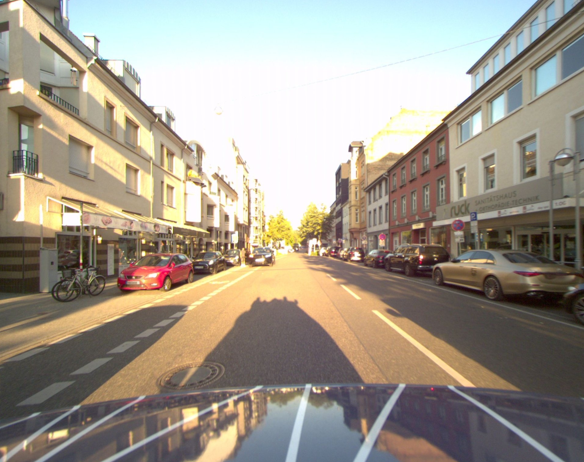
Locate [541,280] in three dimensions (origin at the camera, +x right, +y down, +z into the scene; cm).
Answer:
(627, 123, 648)

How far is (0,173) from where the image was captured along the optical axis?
35.6ft

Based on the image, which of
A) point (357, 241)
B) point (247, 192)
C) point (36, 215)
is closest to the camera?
point (36, 215)

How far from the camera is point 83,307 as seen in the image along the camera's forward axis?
8.79 meters

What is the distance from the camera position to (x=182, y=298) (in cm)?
998

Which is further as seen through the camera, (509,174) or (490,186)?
(490,186)

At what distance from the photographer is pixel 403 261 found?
1541 cm

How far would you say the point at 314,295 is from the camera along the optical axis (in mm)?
8972

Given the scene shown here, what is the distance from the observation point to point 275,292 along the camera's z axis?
10.1 meters

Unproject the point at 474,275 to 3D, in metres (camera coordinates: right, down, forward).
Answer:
(5.82, 1.40, 8.35)

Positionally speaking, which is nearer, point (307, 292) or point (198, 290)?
point (307, 292)

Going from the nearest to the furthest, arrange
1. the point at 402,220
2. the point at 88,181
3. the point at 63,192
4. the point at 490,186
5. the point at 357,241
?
the point at 63,192
the point at 88,181
the point at 490,186
the point at 402,220
the point at 357,241

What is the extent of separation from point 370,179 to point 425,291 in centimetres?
3144

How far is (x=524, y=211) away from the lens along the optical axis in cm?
1031

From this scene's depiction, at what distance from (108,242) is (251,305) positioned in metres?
10.9

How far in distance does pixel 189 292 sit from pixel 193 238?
17.3 m

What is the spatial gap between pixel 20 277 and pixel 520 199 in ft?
62.3

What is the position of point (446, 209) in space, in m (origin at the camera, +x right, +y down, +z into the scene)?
(9.30, -1.28, 16.04)

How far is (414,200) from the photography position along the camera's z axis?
2396 cm

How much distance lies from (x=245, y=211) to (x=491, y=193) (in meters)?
41.0

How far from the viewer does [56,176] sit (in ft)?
39.5

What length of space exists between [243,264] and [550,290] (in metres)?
21.4

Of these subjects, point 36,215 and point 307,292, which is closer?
point 307,292
